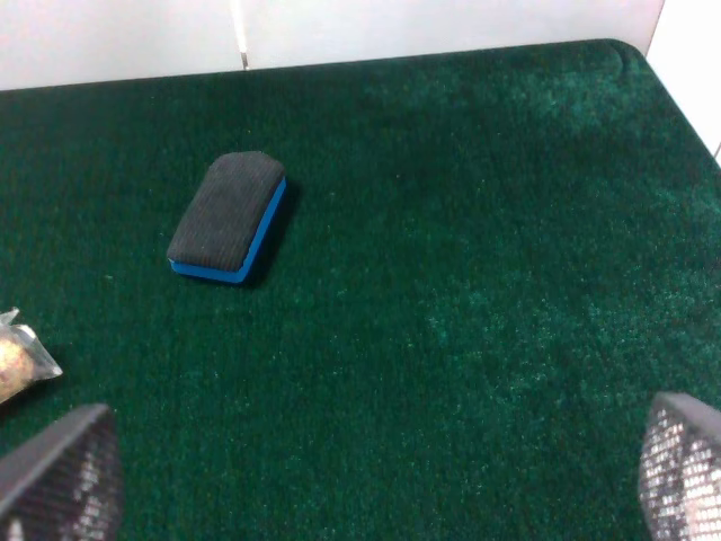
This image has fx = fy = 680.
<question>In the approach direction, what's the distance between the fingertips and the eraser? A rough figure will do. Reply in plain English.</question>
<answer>The along-axis distance from the fingertips to the eraser works out to 36 cm.</answer>
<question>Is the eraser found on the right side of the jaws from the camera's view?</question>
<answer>no</answer>
